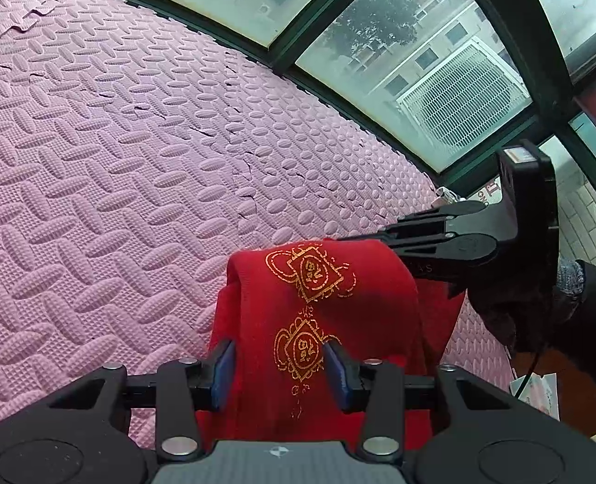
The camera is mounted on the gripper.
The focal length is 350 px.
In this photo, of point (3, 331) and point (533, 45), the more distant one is point (533, 45).
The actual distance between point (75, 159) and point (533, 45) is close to 0.858 m.
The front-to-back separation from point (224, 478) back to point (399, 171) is 0.652 m.
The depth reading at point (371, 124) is 0.745 m.
